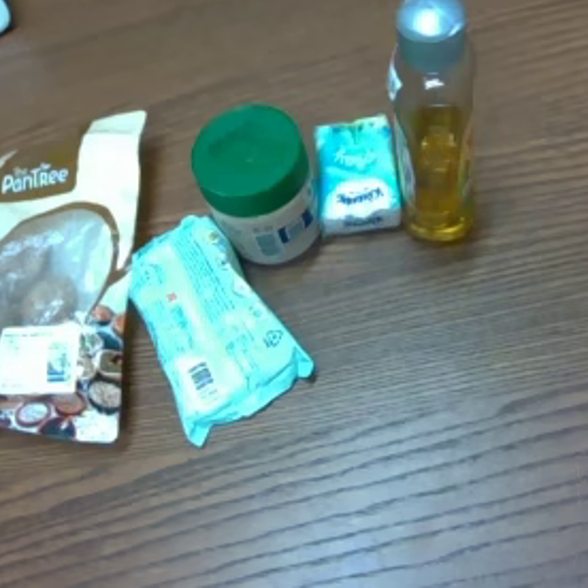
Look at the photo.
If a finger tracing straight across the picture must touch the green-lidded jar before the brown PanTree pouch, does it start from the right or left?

Right.

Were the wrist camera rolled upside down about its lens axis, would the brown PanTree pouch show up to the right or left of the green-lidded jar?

Right.

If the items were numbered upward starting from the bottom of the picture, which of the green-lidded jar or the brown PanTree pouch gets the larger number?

The green-lidded jar.

